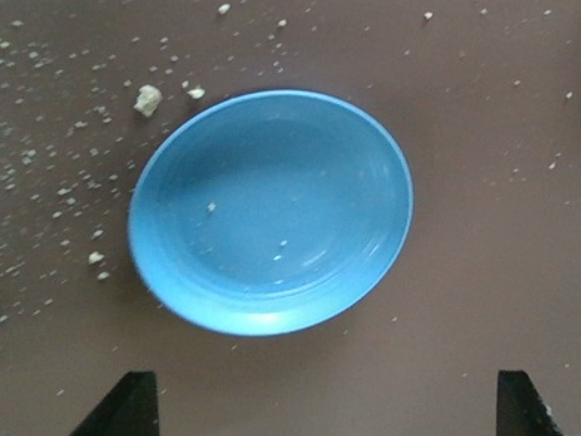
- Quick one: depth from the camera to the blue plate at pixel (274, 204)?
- 16 inches
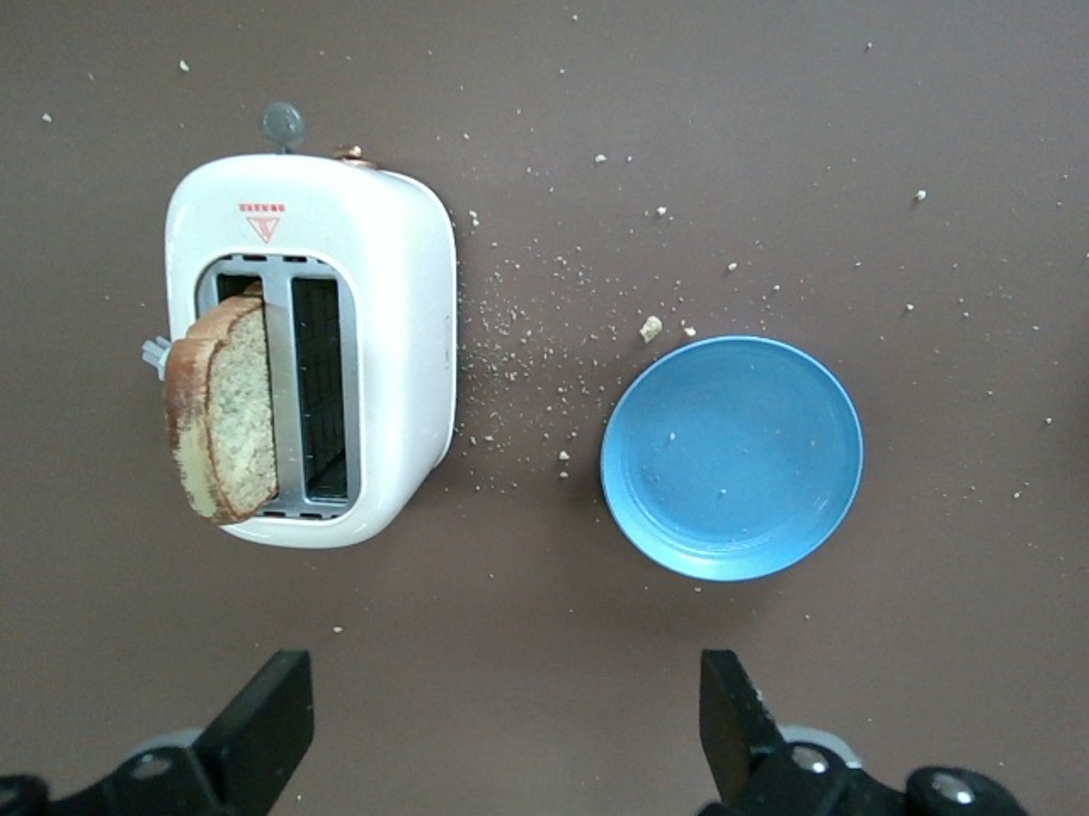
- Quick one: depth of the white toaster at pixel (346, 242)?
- 13 inches
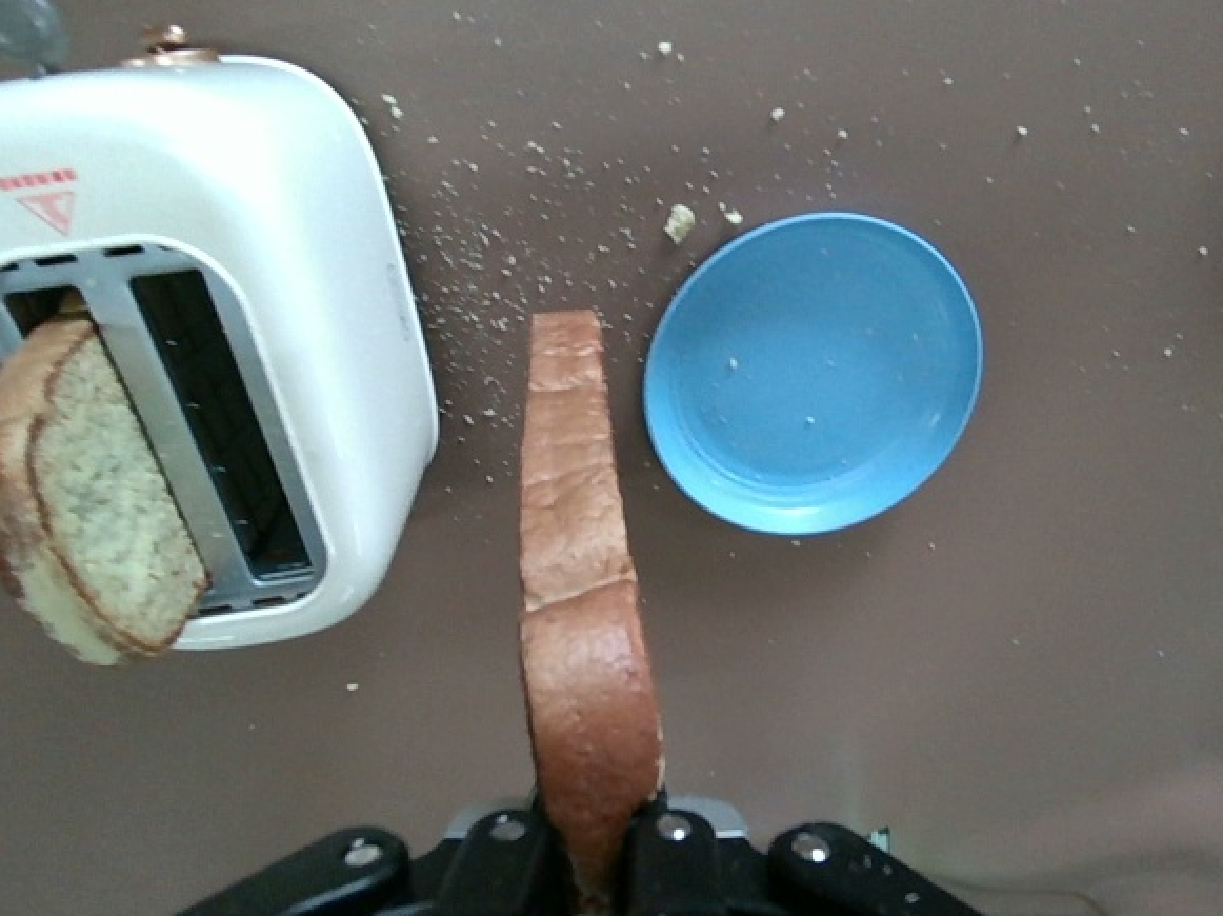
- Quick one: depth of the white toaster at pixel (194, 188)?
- 10 inches
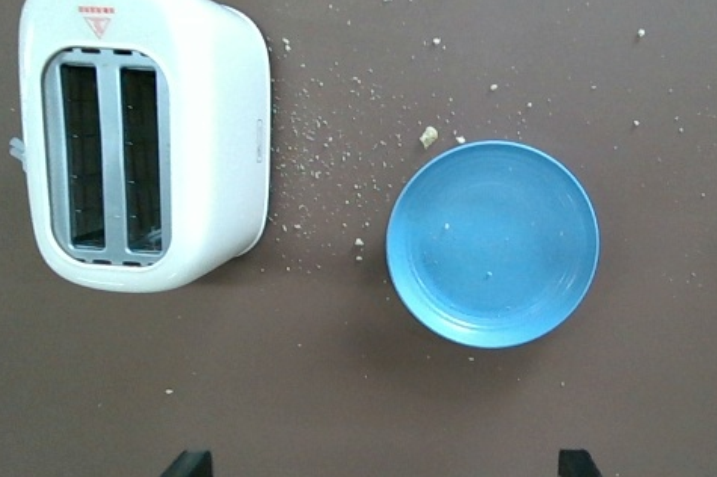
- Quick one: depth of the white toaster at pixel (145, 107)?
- 16 inches
